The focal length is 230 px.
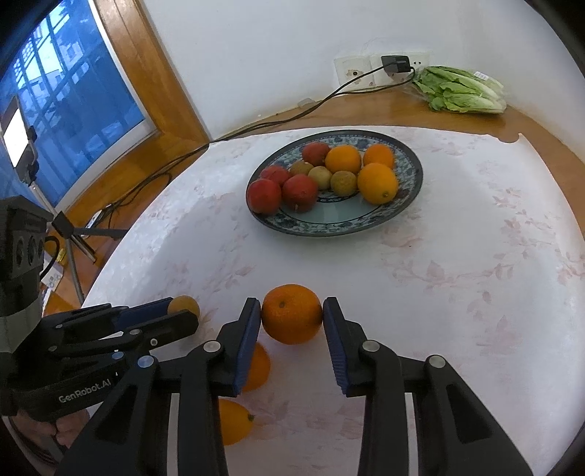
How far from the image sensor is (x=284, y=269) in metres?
0.17

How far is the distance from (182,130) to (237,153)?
20.4 centimetres

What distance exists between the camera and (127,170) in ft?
1.47

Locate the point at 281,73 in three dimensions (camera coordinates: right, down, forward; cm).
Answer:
(-2.5, -38.0, 38.7)

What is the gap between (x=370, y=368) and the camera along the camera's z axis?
7.0 cm

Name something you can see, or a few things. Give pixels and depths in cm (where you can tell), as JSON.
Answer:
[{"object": "bagged lettuce", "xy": [460, 89]}, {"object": "tripod", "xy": [73, 234]}, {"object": "blue patterned plate", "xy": [409, 197], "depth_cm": 15.8}, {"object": "orange", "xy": [291, 313], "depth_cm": 11.2}, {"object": "charger", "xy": [395, 63]}]

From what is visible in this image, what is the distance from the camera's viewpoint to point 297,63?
1.229 ft

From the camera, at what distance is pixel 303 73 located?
39.4cm

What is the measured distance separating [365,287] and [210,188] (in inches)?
9.83

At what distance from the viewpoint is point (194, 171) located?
1.165 feet

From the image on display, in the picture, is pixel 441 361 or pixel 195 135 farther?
pixel 195 135

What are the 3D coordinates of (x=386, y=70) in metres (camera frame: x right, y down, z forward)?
(0.223, -0.419, 0.380)

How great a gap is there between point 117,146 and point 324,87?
600mm

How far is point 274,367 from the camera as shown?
0.424ft

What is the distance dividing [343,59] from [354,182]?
416 millimetres

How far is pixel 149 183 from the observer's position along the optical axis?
44.0 cm

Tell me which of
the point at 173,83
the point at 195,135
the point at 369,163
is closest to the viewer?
the point at 369,163

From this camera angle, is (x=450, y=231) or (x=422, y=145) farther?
(x=422, y=145)
